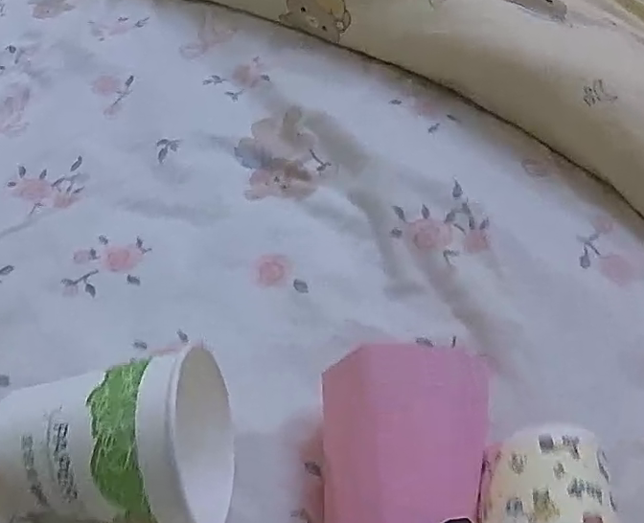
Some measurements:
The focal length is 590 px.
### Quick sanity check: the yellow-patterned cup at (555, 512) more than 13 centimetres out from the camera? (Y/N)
Y.

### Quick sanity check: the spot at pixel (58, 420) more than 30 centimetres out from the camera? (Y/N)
N.

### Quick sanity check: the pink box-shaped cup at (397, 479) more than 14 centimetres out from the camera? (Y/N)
Y.

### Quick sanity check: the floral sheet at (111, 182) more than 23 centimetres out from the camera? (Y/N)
Y.

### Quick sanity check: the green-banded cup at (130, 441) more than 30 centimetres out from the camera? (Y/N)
N.

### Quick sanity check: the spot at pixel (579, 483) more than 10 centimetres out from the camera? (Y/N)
Y.

